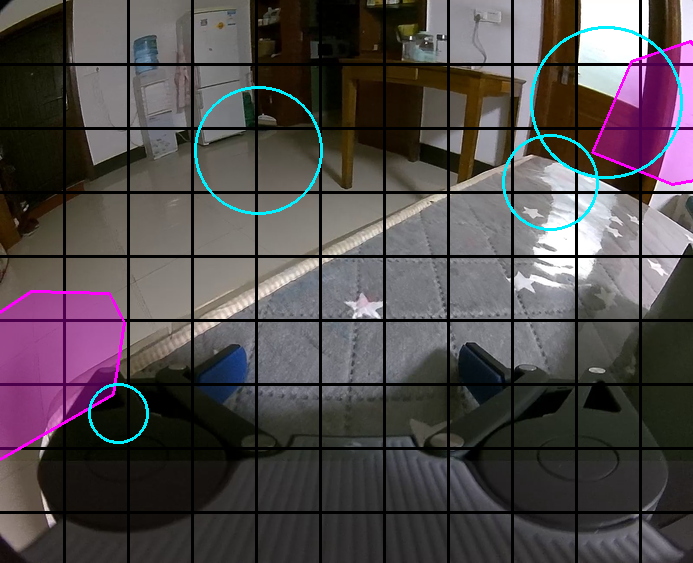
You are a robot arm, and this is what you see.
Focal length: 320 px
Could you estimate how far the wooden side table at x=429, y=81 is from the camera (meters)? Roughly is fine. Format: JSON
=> {"value_m": 1.2}
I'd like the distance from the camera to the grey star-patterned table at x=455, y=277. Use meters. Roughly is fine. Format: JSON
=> {"value_m": 0.2}
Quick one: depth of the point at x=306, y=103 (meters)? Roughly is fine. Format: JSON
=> {"value_m": 3.2}
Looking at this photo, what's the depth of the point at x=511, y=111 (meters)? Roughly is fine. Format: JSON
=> {"value_m": 1.6}
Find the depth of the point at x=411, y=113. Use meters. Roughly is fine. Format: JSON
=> {"value_m": 2.2}
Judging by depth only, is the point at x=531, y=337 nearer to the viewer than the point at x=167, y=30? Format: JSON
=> {"value": true}
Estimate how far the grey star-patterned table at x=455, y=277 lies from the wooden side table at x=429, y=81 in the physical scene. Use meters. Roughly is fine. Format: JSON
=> {"value_m": 1.3}
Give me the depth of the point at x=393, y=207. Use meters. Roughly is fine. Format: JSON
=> {"value_m": 1.7}
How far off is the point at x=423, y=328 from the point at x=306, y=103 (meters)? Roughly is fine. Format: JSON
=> {"value_m": 3.6}
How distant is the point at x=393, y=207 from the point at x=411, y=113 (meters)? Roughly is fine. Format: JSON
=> {"value_m": 1.0}
